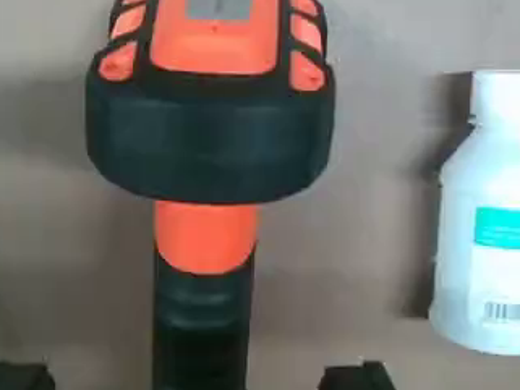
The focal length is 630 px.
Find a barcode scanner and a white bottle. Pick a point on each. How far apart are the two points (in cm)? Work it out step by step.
Barcode scanner: at (209, 177), depth ~ 15.7 cm
White bottle: at (499, 214), depth ~ 21.3 cm
Gap in the image plane ~ 9.8 cm
Depth gap = 21.3 - 15.7 = 5.6 cm
Total distance = sqrt(gap in the image plane**2 + depth gap**2) = sqrt(9.8**2 + 5.6**2) = 11.3 cm
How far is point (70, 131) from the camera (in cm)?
24.8
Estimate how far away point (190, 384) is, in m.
0.195
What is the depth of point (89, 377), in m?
0.273
